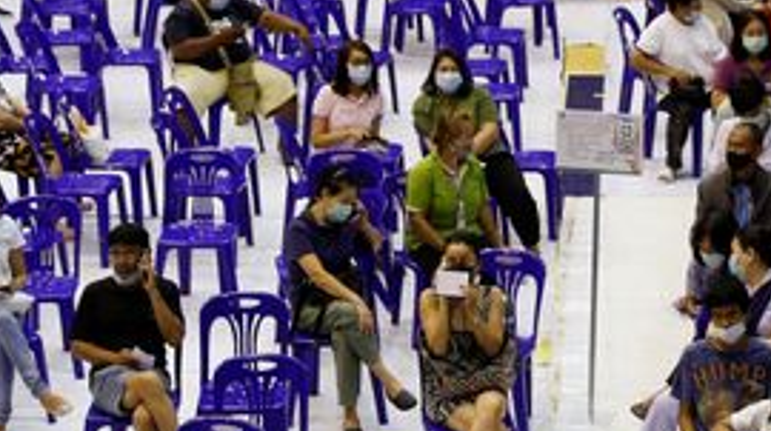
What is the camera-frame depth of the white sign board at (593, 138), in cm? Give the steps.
Edges: (555, 142), (642, 142)
Actual span across the line of sight ≈ 39.6 cm
Span in pixels = 642 - 555 = 87 px
Focal length ≈ 2890 px
Distance from the camera = focal length × actual span / span in pixels = 2890 × 39.6 / 87 = 1315.4 cm
